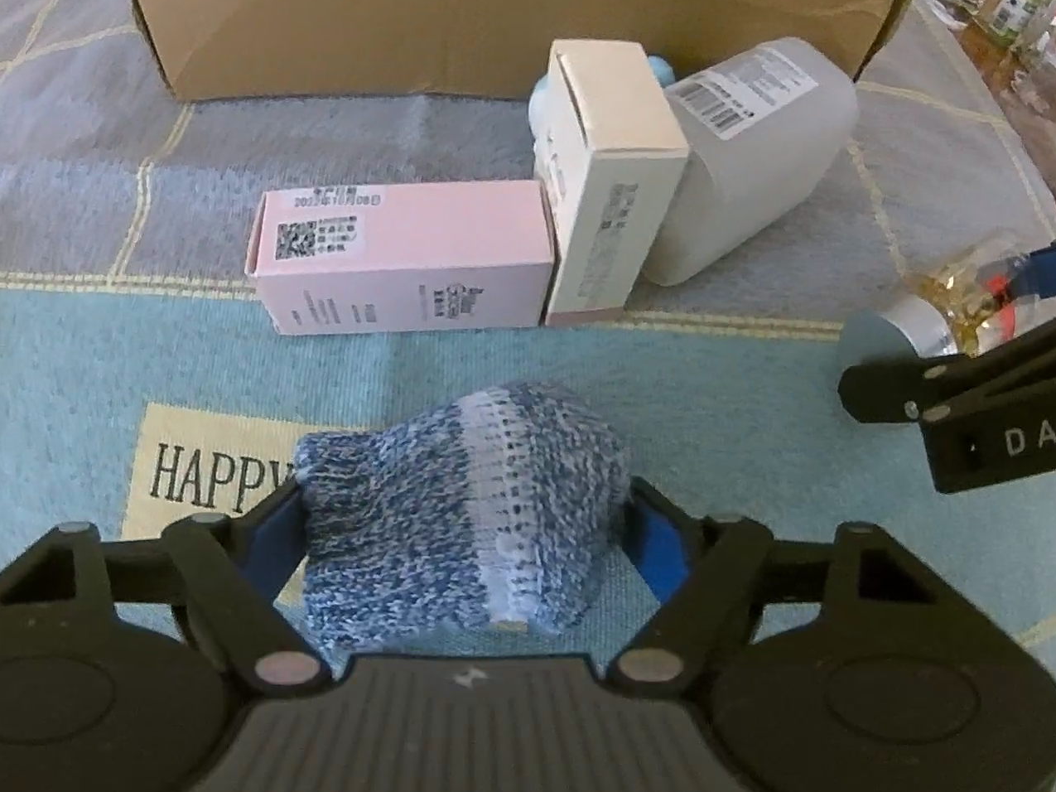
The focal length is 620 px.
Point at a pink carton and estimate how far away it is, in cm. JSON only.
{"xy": [402, 256], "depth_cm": 15.1}
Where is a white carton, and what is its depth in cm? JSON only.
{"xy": [609, 173], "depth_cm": 12.4}
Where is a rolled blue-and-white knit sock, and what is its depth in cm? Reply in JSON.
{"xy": [469, 513], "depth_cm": 12.3}
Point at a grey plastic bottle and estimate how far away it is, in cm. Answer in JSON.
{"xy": [750, 156], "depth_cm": 14.8}
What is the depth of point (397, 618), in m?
0.123
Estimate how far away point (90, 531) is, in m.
0.083
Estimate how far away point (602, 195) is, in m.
0.132
